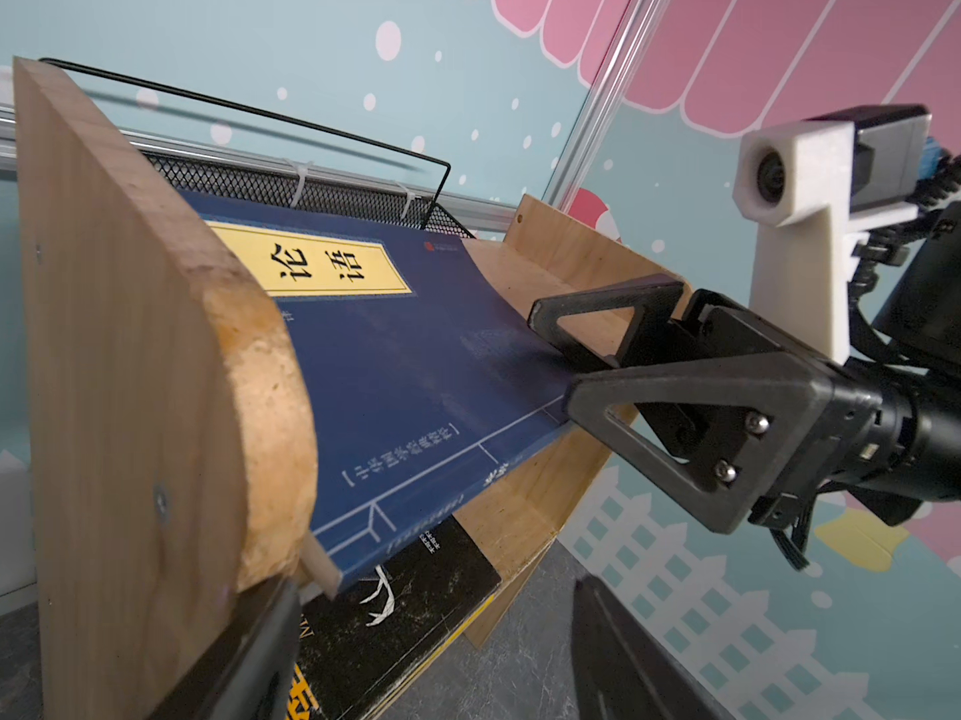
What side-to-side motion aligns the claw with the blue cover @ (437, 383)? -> 0.5 cm right
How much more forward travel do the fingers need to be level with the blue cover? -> 8.5 cm
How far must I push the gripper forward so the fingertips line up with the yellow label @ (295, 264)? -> 12.1 cm
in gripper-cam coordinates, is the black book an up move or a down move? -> down
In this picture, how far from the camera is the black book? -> 25.9 cm
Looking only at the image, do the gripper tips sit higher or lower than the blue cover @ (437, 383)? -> lower
